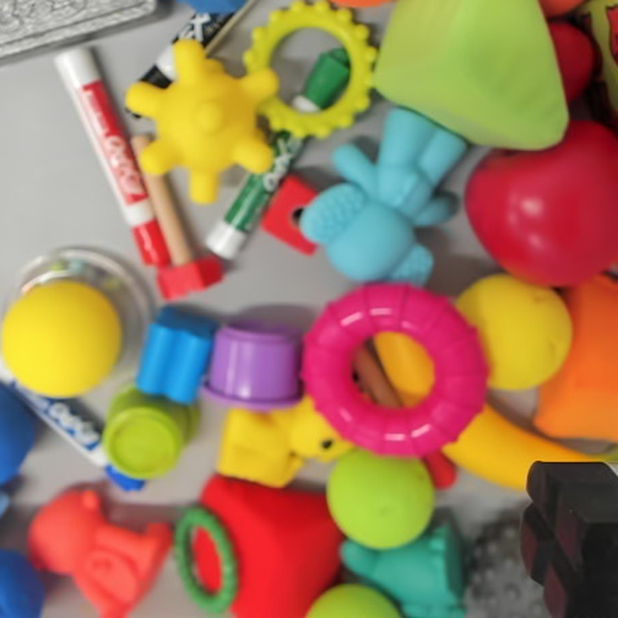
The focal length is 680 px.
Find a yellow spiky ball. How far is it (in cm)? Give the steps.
Location: (205, 117)
Edges: (126, 93), (273, 152)
Size in pixels = sqrt((273 - 126)**2 + (152 - 93)**2) = 158 px
Actual size ~ 7.8 cm
Depth = focal length * actual size / size in pixels = 680 * 7.8 / 158 = 33.6 cm
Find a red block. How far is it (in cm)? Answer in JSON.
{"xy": [279, 544], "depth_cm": 39.5}
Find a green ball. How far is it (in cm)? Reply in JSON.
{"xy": [380, 499], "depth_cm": 37.9}
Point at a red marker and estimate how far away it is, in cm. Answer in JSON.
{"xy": [114, 155], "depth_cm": 36.5}
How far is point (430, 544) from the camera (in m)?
0.401
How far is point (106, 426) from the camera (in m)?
0.395
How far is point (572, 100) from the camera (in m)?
0.367
